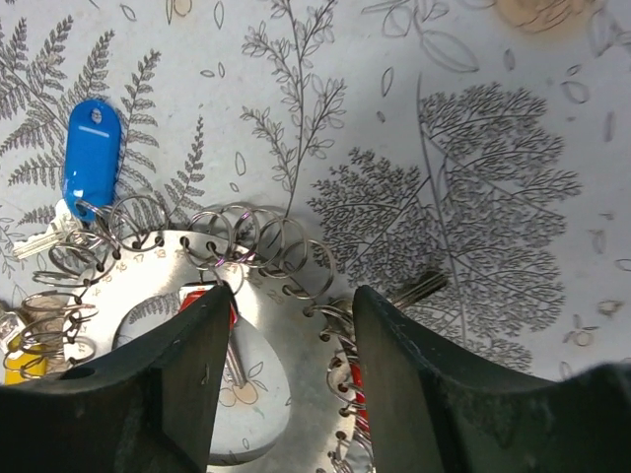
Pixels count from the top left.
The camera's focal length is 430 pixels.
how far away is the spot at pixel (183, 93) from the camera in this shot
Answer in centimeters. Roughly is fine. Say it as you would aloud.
Sixteen centimetres.

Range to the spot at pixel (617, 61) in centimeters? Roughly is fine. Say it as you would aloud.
Thirteen centimetres.

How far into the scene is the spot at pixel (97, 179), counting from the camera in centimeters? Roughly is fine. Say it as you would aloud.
Seventeen centimetres.

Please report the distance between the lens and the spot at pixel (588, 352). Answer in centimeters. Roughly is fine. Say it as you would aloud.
Sixteen centimetres.

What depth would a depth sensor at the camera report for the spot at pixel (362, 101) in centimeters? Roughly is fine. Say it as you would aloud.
Fifteen centimetres.

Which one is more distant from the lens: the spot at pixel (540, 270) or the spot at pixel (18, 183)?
The spot at pixel (18, 183).

